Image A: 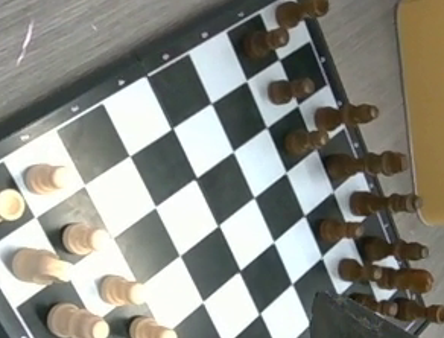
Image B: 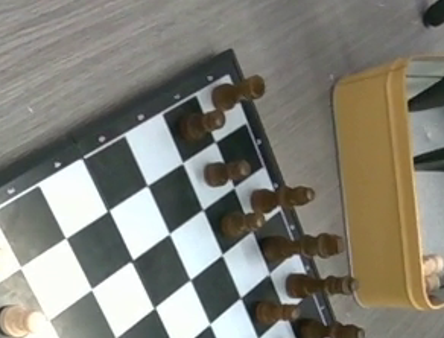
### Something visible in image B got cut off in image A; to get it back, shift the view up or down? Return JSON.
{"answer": "up"}

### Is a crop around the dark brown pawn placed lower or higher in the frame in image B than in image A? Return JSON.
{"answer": "lower"}

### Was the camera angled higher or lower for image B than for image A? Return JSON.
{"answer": "higher"}

